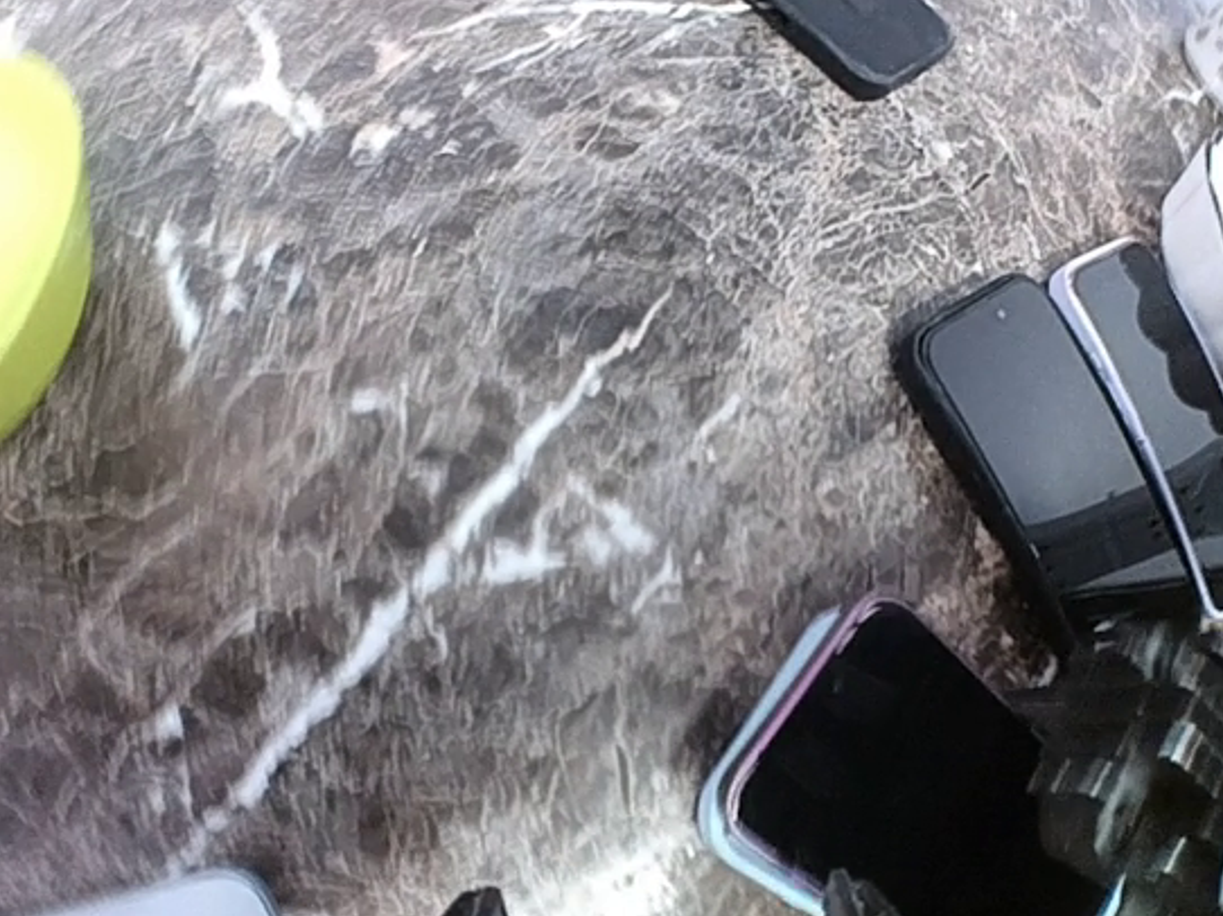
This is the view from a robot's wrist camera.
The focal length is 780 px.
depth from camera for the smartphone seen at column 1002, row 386 225 mm
